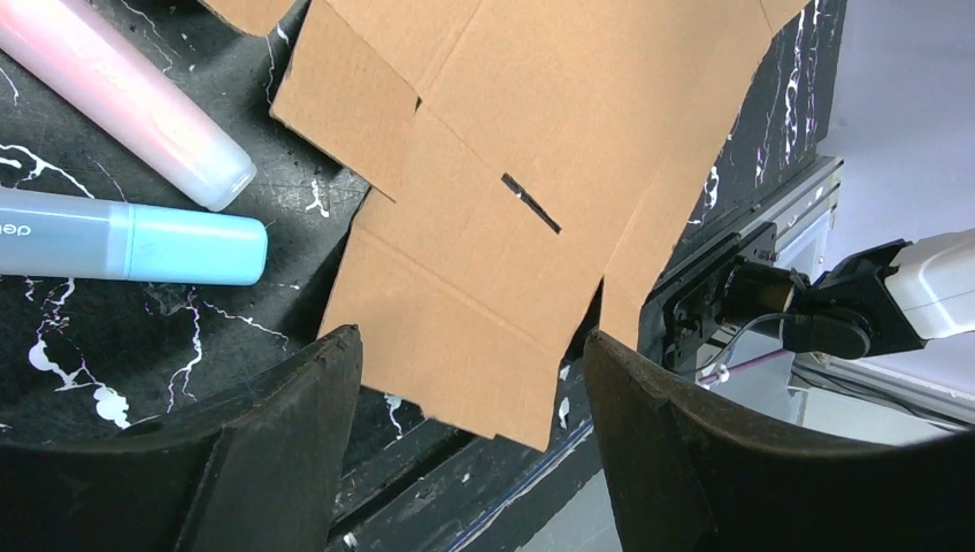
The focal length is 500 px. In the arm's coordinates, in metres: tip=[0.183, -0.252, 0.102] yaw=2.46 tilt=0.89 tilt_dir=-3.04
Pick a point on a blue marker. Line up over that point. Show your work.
Blue marker: pixel (73, 236)
Spot straight below the gripper: (347, 281)
Gap right in the image: about -0.085 m
Gap up in the image: about 0.032 m
Image right, in the arm's axes = (cos(yaw), sin(yaw)) = (cos(2.46), sin(2.46)) = (-0.777, 0.630)
Image up, in the arm's axes = (-sin(yaw), cos(yaw)) = (-0.630, -0.777)
Move = gap right * image right + gap up * image up = -0.085 * (-0.777, 0.630) + 0.032 * (-0.630, -0.777) = (0.046, -0.078) m
New position = tip + move = (0.183, -0.252) + (0.046, -0.078) = (0.229, -0.330) m
Distance to move = sqrt(0.046^2 + (-0.078)^2) = 0.091 m
Lined up already (within 0.02 m)? 0.091 >= 0.02, so no
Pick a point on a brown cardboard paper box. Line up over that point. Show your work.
Brown cardboard paper box: pixel (529, 115)
Spot straight below the gripper: (347, 281)
Gap right in the image: about 0.109 m
Gap up in the image: about 0.068 m
Image right, in the arm's axes = (cos(yaw), sin(yaw)) = (cos(2.46), sin(2.46)) = (-0.777, 0.630)
Image up, in the arm's axes = (-sin(yaw), cos(yaw)) = (-0.630, -0.777)
Move = gap right * image right + gap up * image up = 0.109 * (-0.777, 0.630) + 0.068 * (-0.630, -0.777) = (-0.128, 0.016) m
New position = tip + move = (0.183, -0.252) + (-0.128, 0.016) = (0.055, -0.236) m
Distance to move = sqrt((-0.128)^2 + 0.016^2) = 0.129 m
Lined up already (within 0.02 m)? 0.129 >= 0.02, so no
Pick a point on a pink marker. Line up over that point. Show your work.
Pink marker: pixel (59, 37)
Spot straight below the gripper: (347, 281)
Gap right in the image: about -0.078 m
Gap up in the image: about 0.083 m
Image right, in the arm's axes = (cos(yaw), sin(yaw)) = (cos(2.46), sin(2.46)) = (-0.777, 0.630)
Image up, in the arm's axes = (-sin(yaw), cos(yaw)) = (-0.630, -0.777)
Move = gap right * image right + gap up * image up = -0.078 * (-0.777, 0.630) + 0.083 * (-0.630, -0.777) = (0.008, -0.114) m
New position = tip + move = (0.183, -0.252) + (0.008, -0.114) = (0.191, -0.366) m
Distance to move = sqrt(0.008^2 + (-0.114)^2) = 0.114 m
Lined up already (within 0.02 m)? 0.114 >= 0.02, so no
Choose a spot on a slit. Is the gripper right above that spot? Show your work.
Slit: pixel (509, 181)
Spot straight below the gripper: (347, 281)
Gap right in the image: about 0.098 m
Gap up in the image: about 0.035 m
Image right, in the arm's axes = (cos(yaw), sin(yaw)) = (cos(2.46), sin(2.46)) = (-0.777, 0.630)
Image up, in the arm's axes = (-sin(yaw), cos(yaw)) = (-0.630, -0.777)
Move = gap right * image right + gap up * image up = 0.098 * (-0.777, 0.630) + 0.035 * (-0.630, -0.777) = (-0.098, 0.035) m
New position = tip + move = (0.183, -0.252) + (-0.098, 0.035) = (0.085, -0.217) m
Distance to move = sqrt((-0.098)^2 + 0.035^2) = 0.104 m
Lined up (within 0.02 m)? 0.104 >= 0.02, so no
